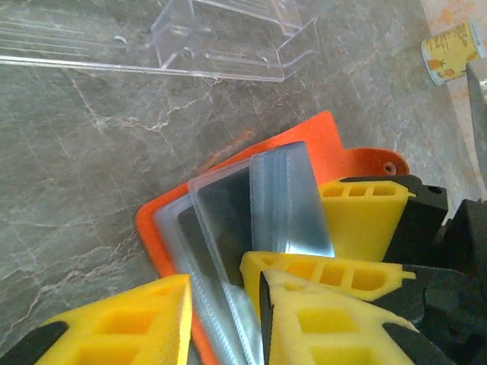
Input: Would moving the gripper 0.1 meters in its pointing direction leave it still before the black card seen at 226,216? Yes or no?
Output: no
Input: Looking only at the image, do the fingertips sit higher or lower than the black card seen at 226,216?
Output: lower
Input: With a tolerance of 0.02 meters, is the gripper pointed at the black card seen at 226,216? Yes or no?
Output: yes
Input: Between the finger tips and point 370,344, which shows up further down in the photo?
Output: point 370,344
